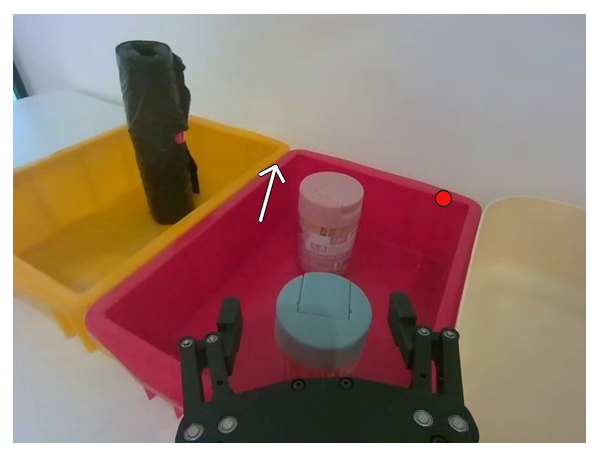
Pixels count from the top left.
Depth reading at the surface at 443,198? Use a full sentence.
The photo places the surface at 443,198 at a depth of 0.300 metres.
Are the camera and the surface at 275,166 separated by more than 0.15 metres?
Yes.
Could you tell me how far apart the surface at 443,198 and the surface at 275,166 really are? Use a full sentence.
A string stretched from the surface at 443,198 to the surface at 275,166 would measure 0.149 metres.
